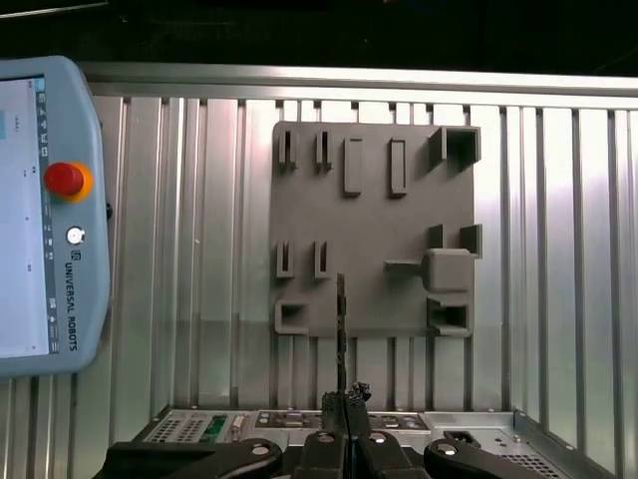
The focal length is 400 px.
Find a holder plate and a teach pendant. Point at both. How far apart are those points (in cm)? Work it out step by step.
Holder plate: pixel (378, 210), depth: about 40.2 cm
Teach pendant: pixel (41, 221), depth: about 36.2 cm
Offset in the image plane: about 31.8 cm
Depth offset = 40.2 - 36.2 = 4.0 cm
Straight-line distance = sqrt(offset in the image plane^2 + depth offset^2) = sqrt(31.8^2 + 4.0^2) = 32.1 cm
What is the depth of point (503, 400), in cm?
40.4
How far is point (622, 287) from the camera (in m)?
0.41
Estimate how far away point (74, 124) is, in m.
0.36
